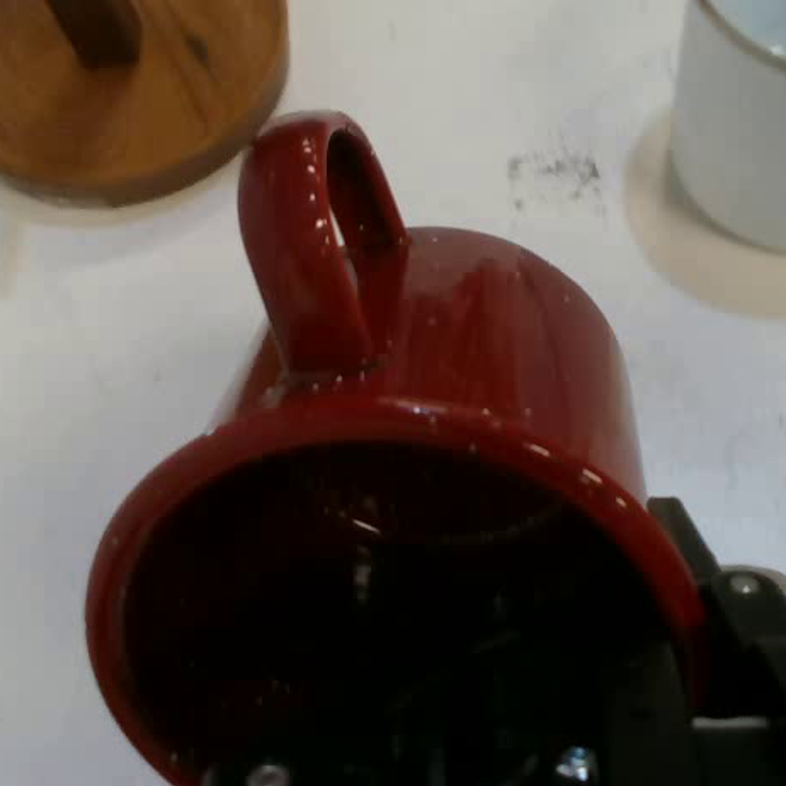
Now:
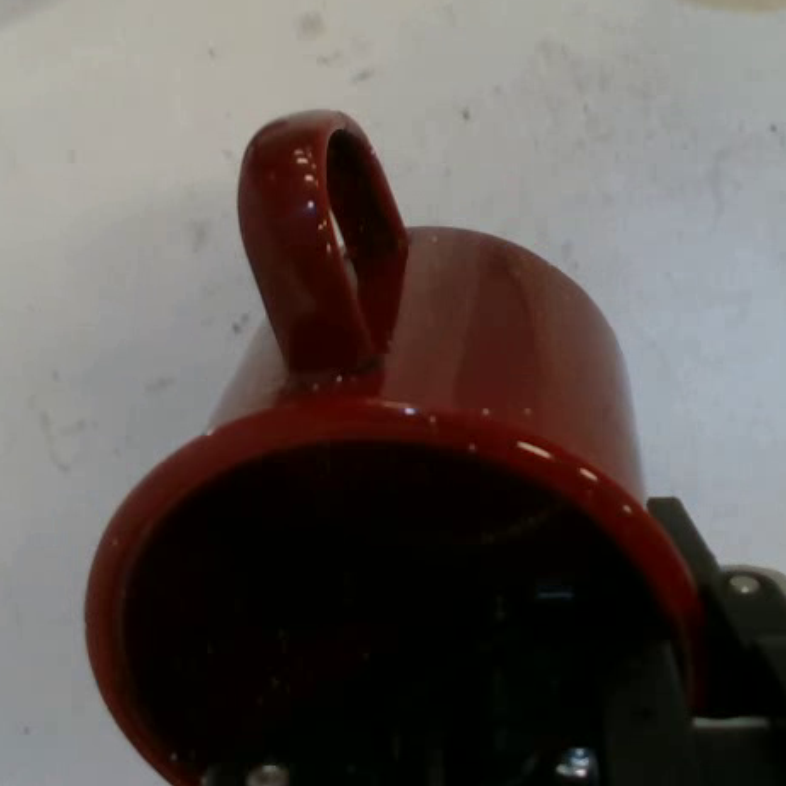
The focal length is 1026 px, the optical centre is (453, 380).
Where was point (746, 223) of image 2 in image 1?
[762, 497]
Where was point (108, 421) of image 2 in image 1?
hidden
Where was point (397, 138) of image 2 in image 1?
hidden
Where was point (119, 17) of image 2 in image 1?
[216, 263]
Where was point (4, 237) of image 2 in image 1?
[85, 445]
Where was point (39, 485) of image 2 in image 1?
[87, 684]
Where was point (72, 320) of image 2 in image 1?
hidden
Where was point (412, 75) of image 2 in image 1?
hidden
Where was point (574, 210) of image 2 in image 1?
hidden
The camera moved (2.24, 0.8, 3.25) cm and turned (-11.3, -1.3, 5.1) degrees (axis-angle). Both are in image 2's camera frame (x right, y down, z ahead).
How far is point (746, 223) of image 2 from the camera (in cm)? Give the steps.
Same point in image 1: (762, 497)
Lens distortion: small
Without the rotation = (762, 497) rotated by (11.3, 1.3, -5.1) degrees = (788, 265)
Shift in x = 788 − 746 = 42 px
Pixels from centre = 788 − 453 = 335 px
Depth = (focal length × move right − pixels from centre × move ahead) / shift = (1026 × 2.24 − 335 × 3.25) / 42 = (2298.24 − 1088.75) / 42 = 1209.49 / 42 = 28.8 cm
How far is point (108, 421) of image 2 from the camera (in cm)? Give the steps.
Same point in image 1: hidden, so can't triangulate
Estimated depth ≈ 31.3 cm
